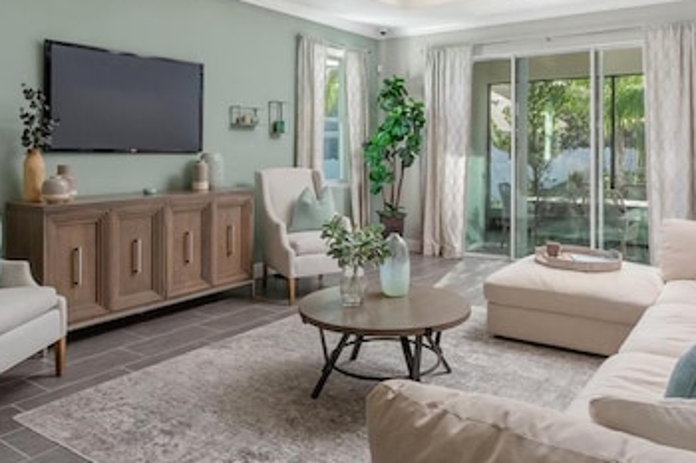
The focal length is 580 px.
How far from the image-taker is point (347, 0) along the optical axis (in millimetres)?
5396

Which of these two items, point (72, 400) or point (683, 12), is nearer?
point (72, 400)

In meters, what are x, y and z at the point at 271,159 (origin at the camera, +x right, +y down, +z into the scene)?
(-0.76, -0.74, 5.82)

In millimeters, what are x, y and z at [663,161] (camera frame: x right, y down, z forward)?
(2985, -675, 5409)

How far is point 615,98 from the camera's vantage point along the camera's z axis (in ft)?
18.8

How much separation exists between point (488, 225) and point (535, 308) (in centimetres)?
318

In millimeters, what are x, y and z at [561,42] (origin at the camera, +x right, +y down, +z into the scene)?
(2268, -2013, 5926)

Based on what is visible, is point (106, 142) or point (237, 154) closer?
point (106, 142)

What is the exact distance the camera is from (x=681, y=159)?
5276 millimetres

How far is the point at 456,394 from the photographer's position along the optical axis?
1.09m

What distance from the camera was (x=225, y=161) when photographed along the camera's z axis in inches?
212

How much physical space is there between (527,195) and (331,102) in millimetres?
2471

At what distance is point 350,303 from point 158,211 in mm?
1840

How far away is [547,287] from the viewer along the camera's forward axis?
3.72 meters

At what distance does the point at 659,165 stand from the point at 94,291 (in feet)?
16.2

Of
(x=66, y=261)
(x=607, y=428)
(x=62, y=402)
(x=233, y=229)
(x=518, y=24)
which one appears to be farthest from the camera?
(x=518, y=24)

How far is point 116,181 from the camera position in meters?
4.55

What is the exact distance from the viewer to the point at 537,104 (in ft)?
20.6

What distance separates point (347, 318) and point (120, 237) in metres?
1.94

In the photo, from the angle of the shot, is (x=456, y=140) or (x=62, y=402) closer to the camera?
(x=62, y=402)

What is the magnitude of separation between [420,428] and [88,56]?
407 centimetres

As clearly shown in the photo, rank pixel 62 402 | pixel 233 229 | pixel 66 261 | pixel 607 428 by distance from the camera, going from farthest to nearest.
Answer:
pixel 233 229 → pixel 66 261 → pixel 62 402 → pixel 607 428

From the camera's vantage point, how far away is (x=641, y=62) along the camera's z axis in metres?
5.52
